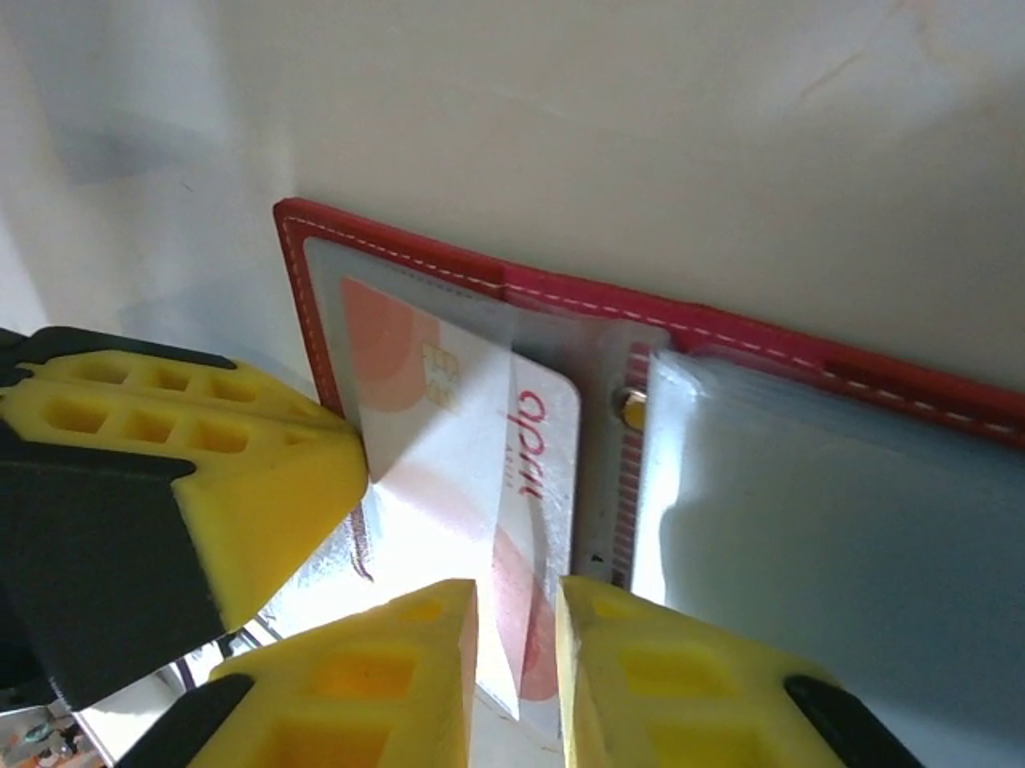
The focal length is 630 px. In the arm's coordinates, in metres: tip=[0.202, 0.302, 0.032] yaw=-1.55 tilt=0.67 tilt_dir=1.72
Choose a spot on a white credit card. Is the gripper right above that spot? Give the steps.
White credit card: pixel (465, 431)
Spot straight below the gripper: (570, 555)
Gap right in the image ≈ -0.023 m
Gap up in the image ≈ 0.014 m
Image right, in the arm's axes = (cos(yaw), sin(yaw)) = (cos(-1.55), sin(-1.55)) = (0.021, -1.000)
Image up, in the arm's axes = (-sin(yaw), cos(yaw)) = (1.000, 0.021)
Move = gap right × image right + gap up × image up = -0.023 × (0.021, -1.000) + 0.014 × (1.000, 0.021) = (0.014, 0.023) m
New position = tip + move = (0.202, 0.302) + (0.014, 0.023) = (0.216, 0.325) m
Length of the move = √(0.014² + 0.023²) = 0.027 m
Lined up (within 0.02 m)? 0.027 ≥ 0.02, so no
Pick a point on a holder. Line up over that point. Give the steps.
Holder: pixel (721, 328)
Spot straight below the gripper: (570, 555)
Gap right in the image ≈ 0.016 m
Gap up in the image ≈ 0.045 m
Image right, in the arm's axes = (cos(yaw), sin(yaw)) = (cos(-1.55), sin(-1.55)) = (0.021, -1.000)
Image up, in the arm's axes = (-sin(yaw), cos(yaw)) = (1.000, 0.021)
Move = gap right × image right + gap up × image up = 0.016 × (0.021, -1.000) + 0.045 × (1.000, 0.021) = (0.045, -0.015) m
New position = tip + move = (0.202, 0.302) + (0.045, -0.015) = (0.247, 0.287) m
Length of the move = √(0.045² + (-0.015)²) = 0.047 m
Lined up before the move (within 0.02 m)? 0.047 ≥ 0.02, so no
